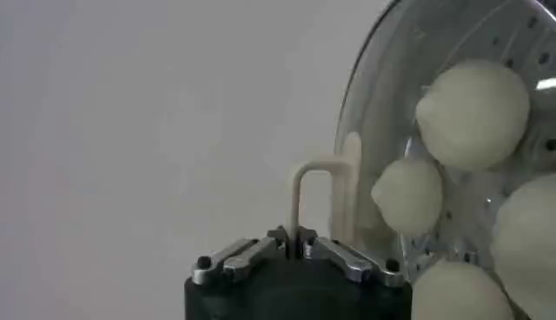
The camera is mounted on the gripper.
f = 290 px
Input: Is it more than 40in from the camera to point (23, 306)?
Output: no
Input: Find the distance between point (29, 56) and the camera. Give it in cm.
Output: 46.3cm
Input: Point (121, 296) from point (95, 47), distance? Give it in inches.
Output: 17.3in
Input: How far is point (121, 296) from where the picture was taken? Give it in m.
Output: 0.521m
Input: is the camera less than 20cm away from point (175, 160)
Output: no
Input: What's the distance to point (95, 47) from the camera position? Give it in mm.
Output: 473mm
